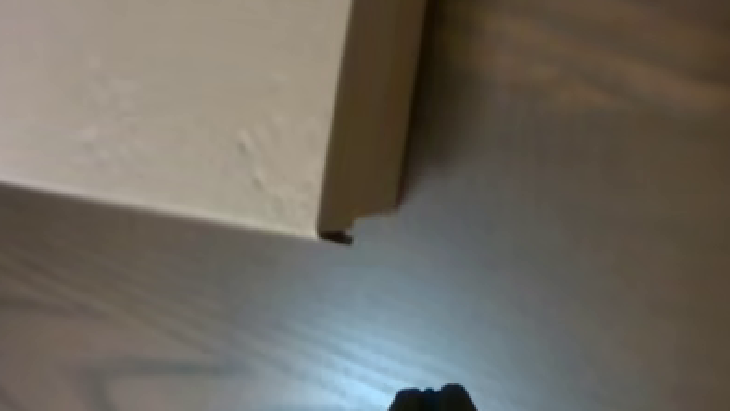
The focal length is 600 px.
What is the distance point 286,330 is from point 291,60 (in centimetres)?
16.8

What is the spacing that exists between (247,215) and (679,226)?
193 mm

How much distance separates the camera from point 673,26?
0.263 meters

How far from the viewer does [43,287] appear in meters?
0.379

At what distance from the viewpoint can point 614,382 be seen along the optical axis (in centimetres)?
27.6

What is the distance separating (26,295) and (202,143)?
0.230 meters

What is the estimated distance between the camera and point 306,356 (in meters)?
0.326

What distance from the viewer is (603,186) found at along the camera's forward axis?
275 millimetres

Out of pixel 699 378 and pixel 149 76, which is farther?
pixel 699 378

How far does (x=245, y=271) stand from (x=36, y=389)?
0.161m

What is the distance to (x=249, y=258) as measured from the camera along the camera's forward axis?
0.335m

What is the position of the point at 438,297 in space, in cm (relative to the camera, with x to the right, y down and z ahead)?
(3.8, 4.7, 30.2)

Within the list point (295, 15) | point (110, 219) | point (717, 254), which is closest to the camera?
point (295, 15)

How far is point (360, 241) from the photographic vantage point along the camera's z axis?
1.032ft

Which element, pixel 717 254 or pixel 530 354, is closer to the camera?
pixel 717 254

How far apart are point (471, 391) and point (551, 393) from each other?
1.55 inches

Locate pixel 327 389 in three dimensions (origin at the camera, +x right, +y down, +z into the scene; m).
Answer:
(-0.019, 0.098, 0.323)

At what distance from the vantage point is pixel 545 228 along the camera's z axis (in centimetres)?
28.5

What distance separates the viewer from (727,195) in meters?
0.258

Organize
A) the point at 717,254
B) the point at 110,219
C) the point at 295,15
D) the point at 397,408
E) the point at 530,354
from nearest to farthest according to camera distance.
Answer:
the point at 397,408 < the point at 295,15 < the point at 717,254 < the point at 530,354 < the point at 110,219

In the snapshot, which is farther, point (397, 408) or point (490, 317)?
point (490, 317)

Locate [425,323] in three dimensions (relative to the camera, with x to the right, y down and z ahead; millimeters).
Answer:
(31, 60, 305)

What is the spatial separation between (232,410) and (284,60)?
214 millimetres
